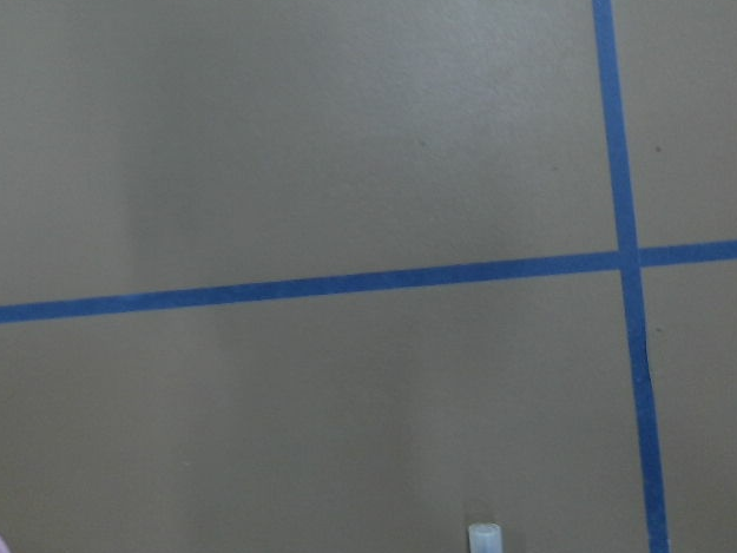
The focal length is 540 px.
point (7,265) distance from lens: 0.31 m
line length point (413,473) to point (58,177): 0.26 m
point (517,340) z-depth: 0.29 m
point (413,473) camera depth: 0.29 m
